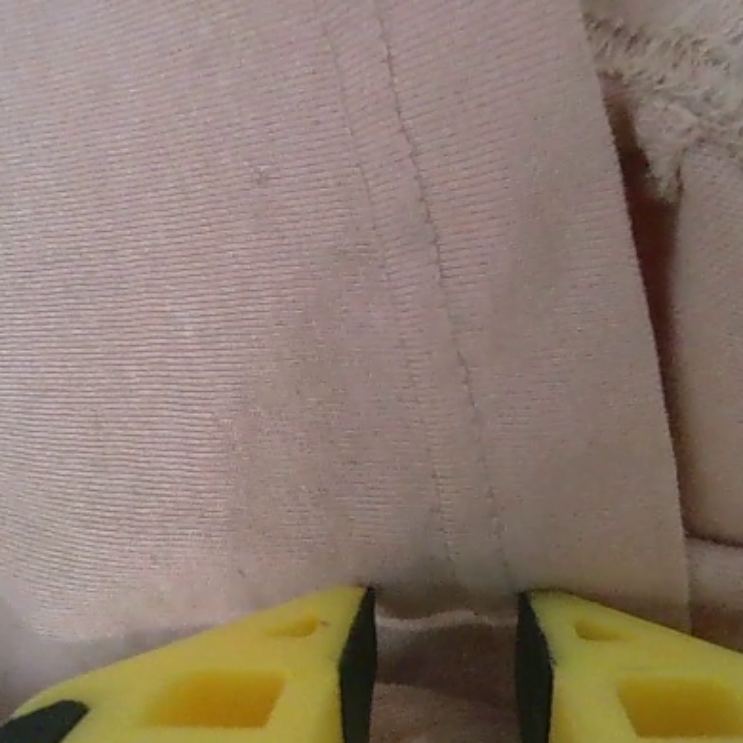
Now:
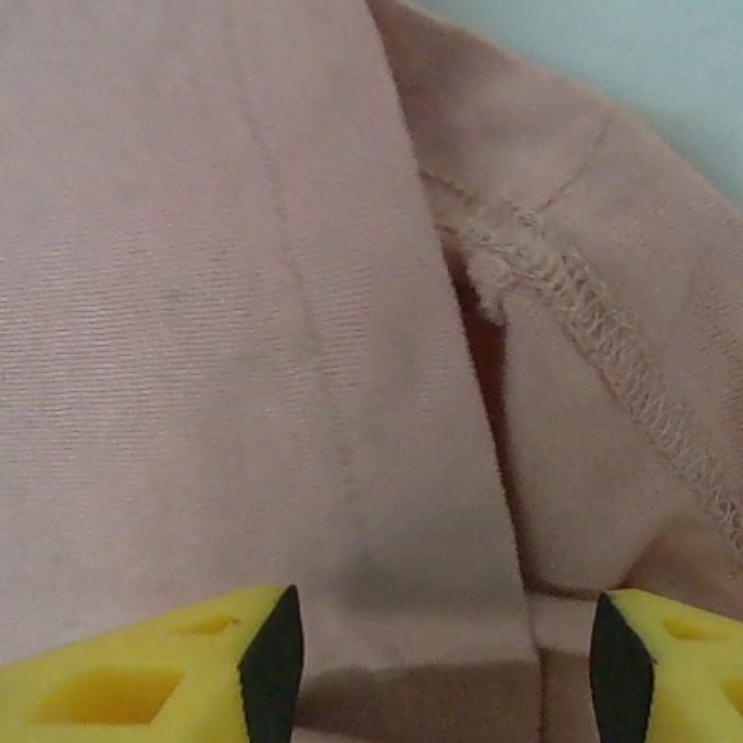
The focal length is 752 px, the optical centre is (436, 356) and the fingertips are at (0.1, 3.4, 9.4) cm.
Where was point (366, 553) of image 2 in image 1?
[490, 492]
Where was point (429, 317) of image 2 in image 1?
[580, 189]
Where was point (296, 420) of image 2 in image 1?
[406, 326]
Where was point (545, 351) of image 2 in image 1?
[735, 232]
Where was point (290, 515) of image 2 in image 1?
[398, 441]
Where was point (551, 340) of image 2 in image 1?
out of view
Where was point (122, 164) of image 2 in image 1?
[200, 16]
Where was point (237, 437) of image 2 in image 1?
[335, 347]
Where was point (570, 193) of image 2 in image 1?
out of view
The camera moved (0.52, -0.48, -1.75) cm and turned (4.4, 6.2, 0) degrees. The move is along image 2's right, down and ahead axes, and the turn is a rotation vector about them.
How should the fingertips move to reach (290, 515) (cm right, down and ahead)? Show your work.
Same point in image 1: (398, 441)
Lens distortion: small, but the point shifts too little to triangulate reliably
Depth ~ 10.0 cm
Right of the camera = (x - centre x) * depth / focal length = (290 - 436) * 10.0 / 752 = -1.9 cm
Down from the camera = (y - centre y) * depth / focal length = (515 - 356) * 10.0 / 752 = 2.1 cm
From the fingertips = (right, down, depth) - fingertips = (-1.9, 2.1, 10.0) - (0.1, 3.4, 9.4) = (-2.0, -1.3, 0.6) cm
If I closed now, would that point be between the fingertips? maybe
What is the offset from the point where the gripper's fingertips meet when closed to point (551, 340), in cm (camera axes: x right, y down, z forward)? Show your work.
Same point in image 1: out of view, so can't triangulate
Depth ~ 9.1 cm
Right of the camera = (x - centre x) * depth / focal length = (551 - 436) * 9.1 / 752 = 1.4 cm
Down from the camera = (y - centre y) * depth / focal length = (340 - 356) * 9.1 / 752 = -0.2 cm
From the fingertips = (right, down, depth) - fingertips = (1.4, -0.2, 9.1) - (0.1, 3.4, 9.4) = (1.3, -3.6, -0.3) cm
If I closed now, would that point be between the fingertips? no
